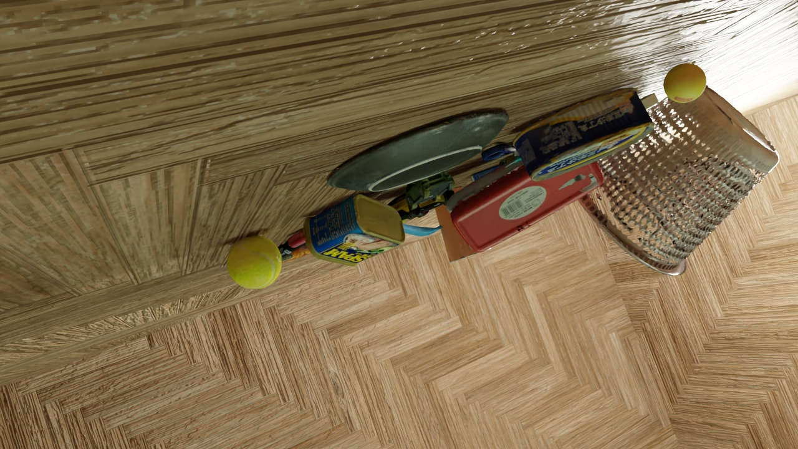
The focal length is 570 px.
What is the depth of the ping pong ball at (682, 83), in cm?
59.4
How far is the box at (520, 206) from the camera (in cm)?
78.0
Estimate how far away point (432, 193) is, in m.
0.69
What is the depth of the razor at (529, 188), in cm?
81.5
